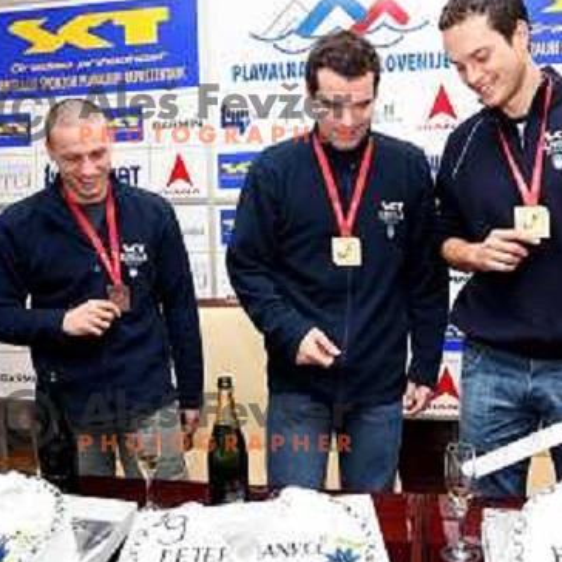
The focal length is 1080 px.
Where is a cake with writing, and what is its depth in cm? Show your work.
Pixel: (261, 538)
Edge pixels: (128, 541), (382, 534)
Size in pixels = sqrt((382 - 128)**2 + (541 - 534)**2) = 254 px
True size ~ 44.7 cm
Distance = focal length * true size / size in pixels = 1080 * 44.7 / 254 = 190.1 cm
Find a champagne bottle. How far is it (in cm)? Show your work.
Pixel: (227, 450)
Edge pixels: (226, 375), (229, 502)
Size in pixels = sqrt((229 - 226)**2 + (502 - 375)**2) = 127 px
True size ~ 25.6 cm
Distance = focal length * true size / size in pixels = 1080 * 25.6 / 127 = 217.7 cm
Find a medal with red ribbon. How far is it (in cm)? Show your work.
Pixel: (531, 193)
Edge pixels: (530, 236), (548, 77)
Size in pixels = sqrt((548 - 530)**2 + (236 - 77)**2) = 160 px
True size ~ 34.7 cm
Distance = focal length * true size / size in pixels = 1080 * 34.7 / 160 = 234.2 cm
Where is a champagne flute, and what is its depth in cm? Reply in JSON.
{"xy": [459, 501], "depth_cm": 194.6}
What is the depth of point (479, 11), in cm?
236.5
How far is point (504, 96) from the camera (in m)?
2.413
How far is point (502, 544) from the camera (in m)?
1.891
